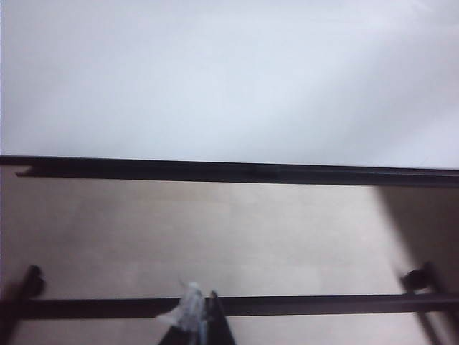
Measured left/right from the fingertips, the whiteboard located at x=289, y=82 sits 7 cm right.
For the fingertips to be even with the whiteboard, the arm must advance 32 cm.
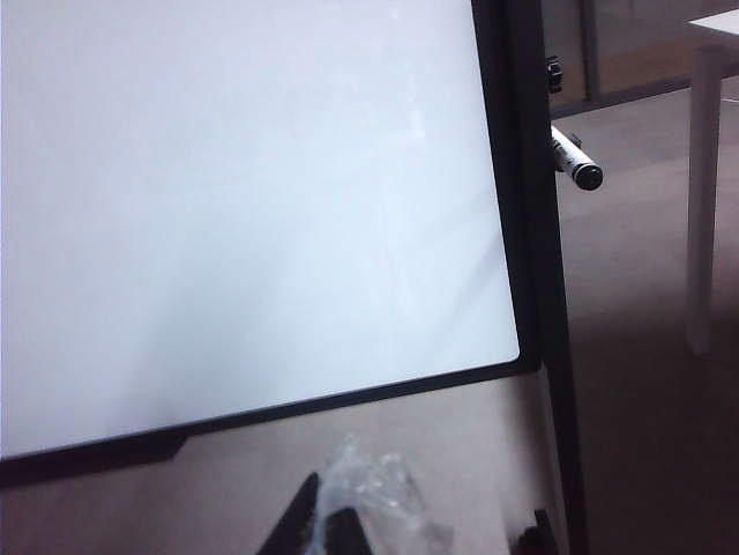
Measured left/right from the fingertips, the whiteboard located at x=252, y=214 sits 9 cm left.
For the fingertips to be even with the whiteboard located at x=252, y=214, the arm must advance 29 cm.
